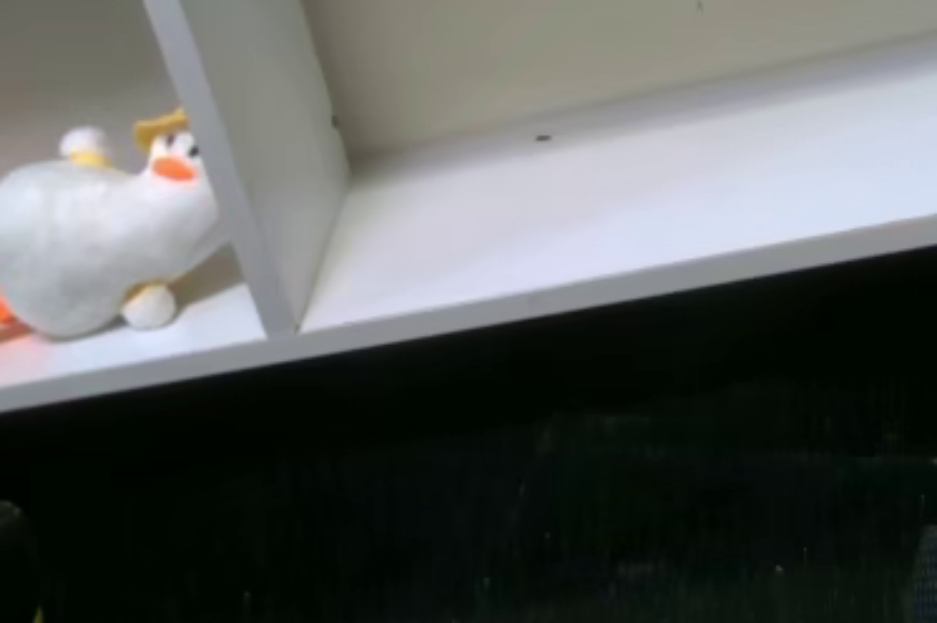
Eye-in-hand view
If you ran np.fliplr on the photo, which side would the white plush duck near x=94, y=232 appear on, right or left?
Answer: right
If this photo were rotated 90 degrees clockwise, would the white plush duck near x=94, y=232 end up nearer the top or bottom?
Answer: top
